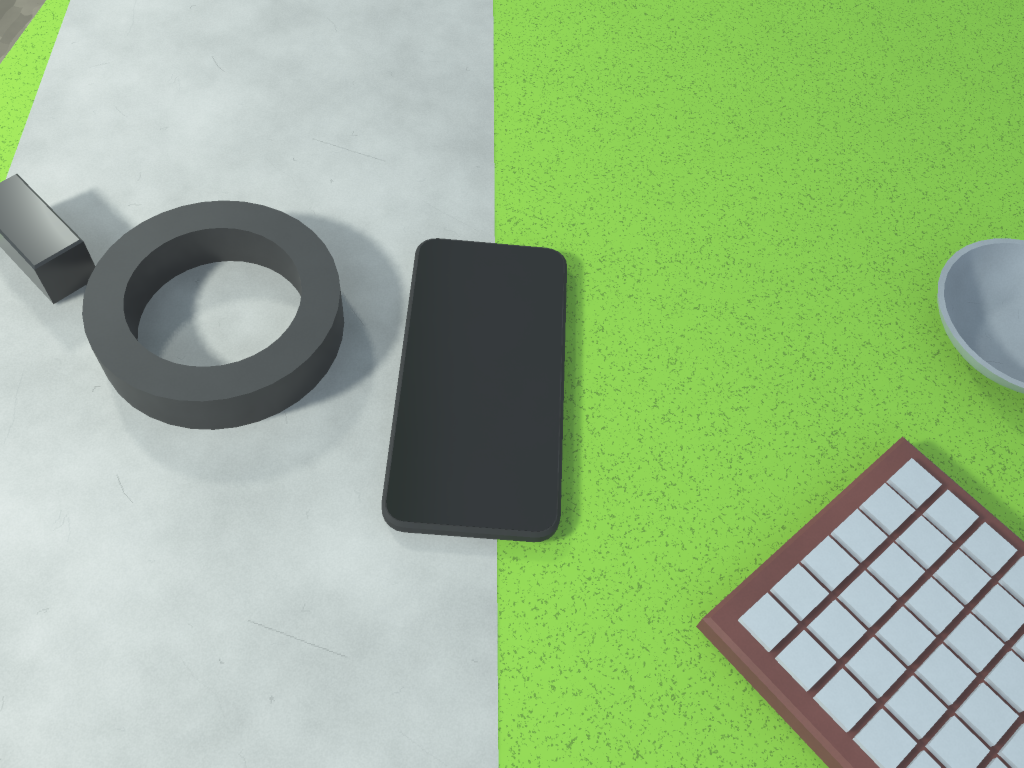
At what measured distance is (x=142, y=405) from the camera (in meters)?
0.40

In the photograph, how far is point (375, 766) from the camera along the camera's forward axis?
13.50 inches

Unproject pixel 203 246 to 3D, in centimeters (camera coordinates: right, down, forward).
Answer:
(-14.4, -6.4, 44.5)

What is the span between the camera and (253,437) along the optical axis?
40.9cm

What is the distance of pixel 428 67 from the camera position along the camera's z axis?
1.773 ft

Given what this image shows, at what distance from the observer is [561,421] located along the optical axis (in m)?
0.42

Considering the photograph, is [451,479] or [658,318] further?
[658,318]

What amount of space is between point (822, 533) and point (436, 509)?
6.23 inches

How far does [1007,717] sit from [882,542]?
3.01 inches

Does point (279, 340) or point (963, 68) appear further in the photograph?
point (963, 68)

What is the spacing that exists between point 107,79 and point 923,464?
1.500 feet

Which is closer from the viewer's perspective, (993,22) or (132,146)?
(132,146)

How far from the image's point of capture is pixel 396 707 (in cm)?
35.4

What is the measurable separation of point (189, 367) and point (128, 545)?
76mm

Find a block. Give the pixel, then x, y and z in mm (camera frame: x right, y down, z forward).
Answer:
(41, 241), at (-209, -63, 422)

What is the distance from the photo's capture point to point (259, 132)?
50.4 centimetres

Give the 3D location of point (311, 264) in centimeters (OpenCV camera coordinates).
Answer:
(-9.1, -5.4, 43.0)

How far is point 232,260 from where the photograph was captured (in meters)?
0.46
